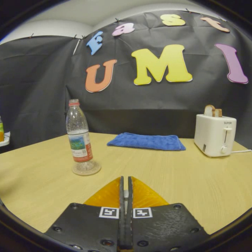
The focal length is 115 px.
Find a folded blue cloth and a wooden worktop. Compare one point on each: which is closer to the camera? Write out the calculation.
Folded blue cloth: pixel (147, 141), depth ≈ 53.8 cm
Wooden worktop: pixel (189, 182), depth ≈ 23.4 cm
Depths: 23.4 < 53.8
Closer to the camera: wooden worktop
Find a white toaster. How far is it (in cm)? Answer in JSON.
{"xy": [215, 134], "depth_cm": 31.7}
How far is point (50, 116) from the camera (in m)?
1.029
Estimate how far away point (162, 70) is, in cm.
56.1
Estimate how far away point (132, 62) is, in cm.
65.9
